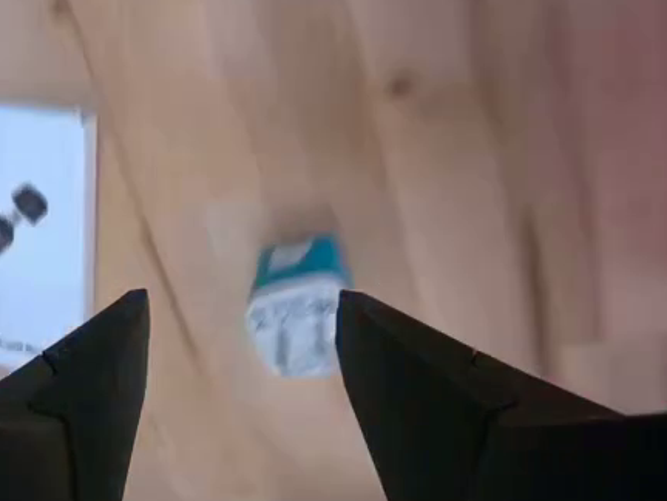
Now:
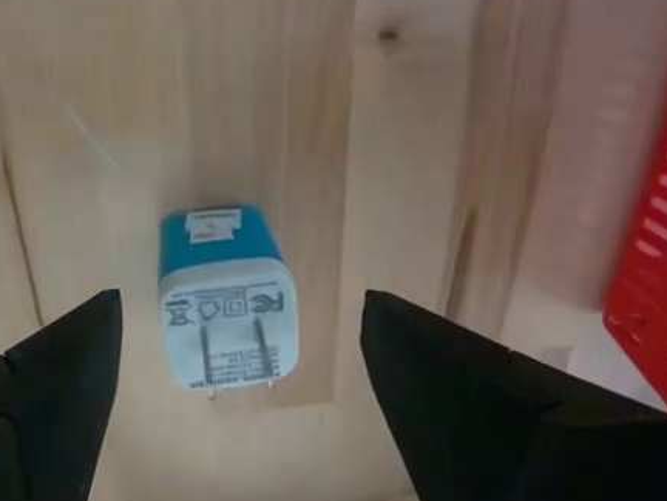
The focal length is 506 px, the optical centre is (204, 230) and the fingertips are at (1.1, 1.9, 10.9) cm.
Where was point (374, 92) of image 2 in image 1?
[399, 133]
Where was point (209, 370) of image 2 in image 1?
[289, 360]
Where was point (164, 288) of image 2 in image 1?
[249, 302]
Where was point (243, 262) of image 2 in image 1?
[300, 276]
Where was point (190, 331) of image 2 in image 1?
[272, 333]
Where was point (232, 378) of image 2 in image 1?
[309, 367]
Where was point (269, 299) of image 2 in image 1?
[322, 304]
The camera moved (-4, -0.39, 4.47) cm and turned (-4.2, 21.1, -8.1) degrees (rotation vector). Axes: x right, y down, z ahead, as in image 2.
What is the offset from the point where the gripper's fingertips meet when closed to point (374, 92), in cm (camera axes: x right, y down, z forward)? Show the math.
Match in image 1: (399, 133)
Lens distortion: small
Without the rotation = (399, 133) rotated by (4.2, -21.1, 8.1) degrees = (219, 116)
Parallax in x = 219 - 374 = -155 px
Pixels from centre = 219 - 204 = 15 px
Depth = (focal length * move right - pixels from centre * move ahead) / parallax = (506 * (-4) - 15 * 4.47) / (-155) = (-2024 - 67.05) / (-155) = -2091.05 / (-155) = 13.5 cm
Right of the camera = (x - centre x) * depth / focal length = (374 - 204) * 13.5 / 506 = 4.5 cm
Down from the camera = (y - centre y) * depth / focal length = (92 - 230) * 13.5 / 506 = -3.7 cm
Offset = (right, down, depth) - fingertips = (4.5, -3.7, 13.5) - (1.1, 1.9, 10.9) = (3.4, -5.6, 2.6) cm
If I closed now, would that point be between the fingertips? no
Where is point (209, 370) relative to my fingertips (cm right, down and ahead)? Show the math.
Match in image 1: (289, 360)
Lens distortion: small
Without the rotation = (289, 360) rotated by (4.2, -21.1, 8.1) degrees = (84, 320)
Parallax in x = 84 - 209 = -125 px
Pixels from centre = 84 - 204 = -120 px
Depth = (focal length * move right - pixels from centre * move ahead) / parallax = (506 * (-4) - (-120) * 4.47) / (-125) = (-2024 - (-536.4)) / (-125) = -1487.6 / (-125) = 11.9 cm
Right of the camera = (x - centre x) * depth / focal length = (209 - 204) * 11.9 / 506 = 0.1 cm
Down from the camera = (y - centre y) * depth / focal length = (370 - 230) * 11.9 / 506 = 3.3 cm
Offset = (right, down, depth) - fingertips = (0.1, 3.3, 11.9) - (1.1, 1.9, 10.9) = (-1.0, 1.4, 1.0) cm
If I closed now, would that point be between the fingertips? maybe
